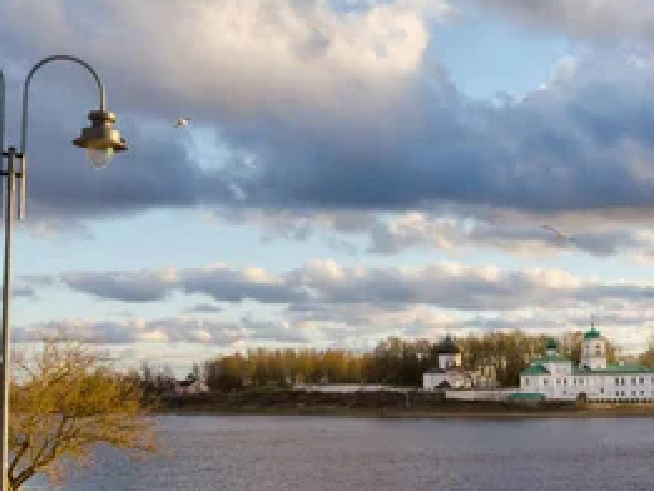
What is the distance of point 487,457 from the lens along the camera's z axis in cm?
7849

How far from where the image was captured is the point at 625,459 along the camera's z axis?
73342mm

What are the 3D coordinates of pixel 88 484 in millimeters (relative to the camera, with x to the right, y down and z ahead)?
(-11590, 11785, 60205)

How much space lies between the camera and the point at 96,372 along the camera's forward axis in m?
35.7

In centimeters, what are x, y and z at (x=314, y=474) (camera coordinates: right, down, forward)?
(-58, 1229, 6394)

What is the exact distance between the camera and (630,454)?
78393 mm

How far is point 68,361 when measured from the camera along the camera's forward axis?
116 feet

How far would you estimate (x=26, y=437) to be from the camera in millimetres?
35708

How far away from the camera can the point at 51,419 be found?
3583 cm

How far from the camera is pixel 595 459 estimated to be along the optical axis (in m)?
74.8

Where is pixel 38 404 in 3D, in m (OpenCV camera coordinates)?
(-8.09, 4.50, 34.72)

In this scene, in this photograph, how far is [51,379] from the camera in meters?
35.0
